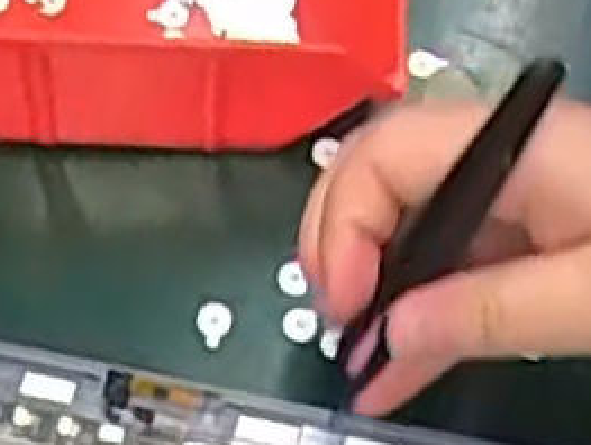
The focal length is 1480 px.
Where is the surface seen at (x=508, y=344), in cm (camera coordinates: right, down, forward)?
(4.6, 2.6, 32.0)

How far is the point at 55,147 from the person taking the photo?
0.424 metres

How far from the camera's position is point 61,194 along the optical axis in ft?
1.391

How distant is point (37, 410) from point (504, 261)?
4.79 inches

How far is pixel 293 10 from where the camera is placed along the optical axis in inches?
17.44

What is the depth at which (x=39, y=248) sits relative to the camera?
1.369 feet

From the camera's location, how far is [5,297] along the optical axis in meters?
0.410

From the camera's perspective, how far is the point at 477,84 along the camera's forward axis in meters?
0.439

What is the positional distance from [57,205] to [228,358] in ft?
0.217

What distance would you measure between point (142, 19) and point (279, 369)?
114 millimetres

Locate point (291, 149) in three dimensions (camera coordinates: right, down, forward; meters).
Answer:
(-0.001, -0.021, 0.426)

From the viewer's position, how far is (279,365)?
15.92 inches

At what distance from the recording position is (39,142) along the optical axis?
423 millimetres

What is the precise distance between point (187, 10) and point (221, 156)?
0.047m

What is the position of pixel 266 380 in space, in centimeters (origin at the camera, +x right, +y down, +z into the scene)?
(-0.8, 4.2, 40.3)

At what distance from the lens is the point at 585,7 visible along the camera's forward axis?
453 mm

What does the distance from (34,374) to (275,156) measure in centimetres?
10.0

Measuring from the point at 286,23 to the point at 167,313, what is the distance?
0.311ft
